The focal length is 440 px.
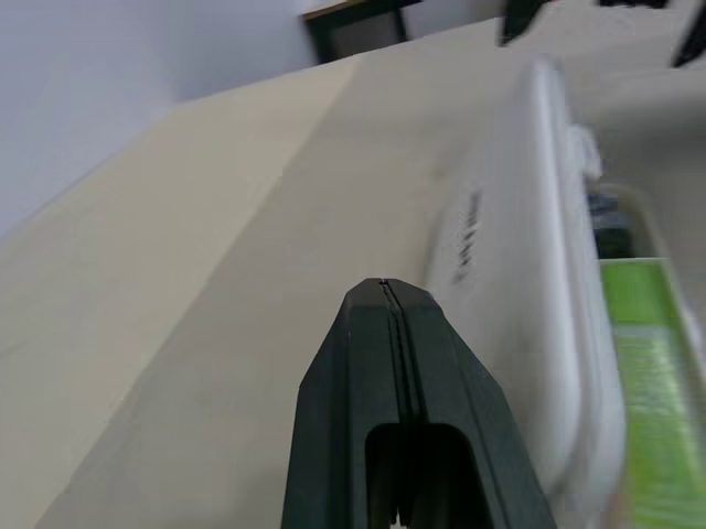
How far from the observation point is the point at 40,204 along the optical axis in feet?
1.78

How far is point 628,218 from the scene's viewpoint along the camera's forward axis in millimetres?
205

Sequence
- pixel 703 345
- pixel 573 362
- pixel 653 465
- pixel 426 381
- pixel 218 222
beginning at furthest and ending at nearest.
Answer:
pixel 218 222 → pixel 703 345 → pixel 653 465 → pixel 573 362 → pixel 426 381

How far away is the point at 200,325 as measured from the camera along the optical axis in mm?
263

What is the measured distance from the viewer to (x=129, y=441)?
0.21 meters

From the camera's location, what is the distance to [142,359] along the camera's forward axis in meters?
0.25

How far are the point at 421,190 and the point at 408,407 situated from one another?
0.26 metres

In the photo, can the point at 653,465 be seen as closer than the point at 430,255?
Yes

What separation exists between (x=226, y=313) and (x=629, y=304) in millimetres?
207

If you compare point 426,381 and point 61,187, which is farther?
point 61,187

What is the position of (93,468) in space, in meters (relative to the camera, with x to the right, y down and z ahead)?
(-0.119, 0.094, 0.198)

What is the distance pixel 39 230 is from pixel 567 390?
0.58 meters

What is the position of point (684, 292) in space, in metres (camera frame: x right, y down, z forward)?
(0.141, 0.012, 0.181)

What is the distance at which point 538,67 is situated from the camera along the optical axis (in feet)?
0.65

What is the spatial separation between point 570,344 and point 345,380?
0.05 m

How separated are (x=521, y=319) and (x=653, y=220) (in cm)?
16.1

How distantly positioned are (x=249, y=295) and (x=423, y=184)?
0.14 meters

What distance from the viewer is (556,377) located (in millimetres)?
83

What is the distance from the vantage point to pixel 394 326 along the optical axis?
0.07m

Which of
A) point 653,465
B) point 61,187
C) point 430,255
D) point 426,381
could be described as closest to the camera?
point 426,381

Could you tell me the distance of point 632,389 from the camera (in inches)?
5.52

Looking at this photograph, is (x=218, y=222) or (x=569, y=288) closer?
(x=569, y=288)

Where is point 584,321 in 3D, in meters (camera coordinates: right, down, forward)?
(0.050, 0.012, 0.092)
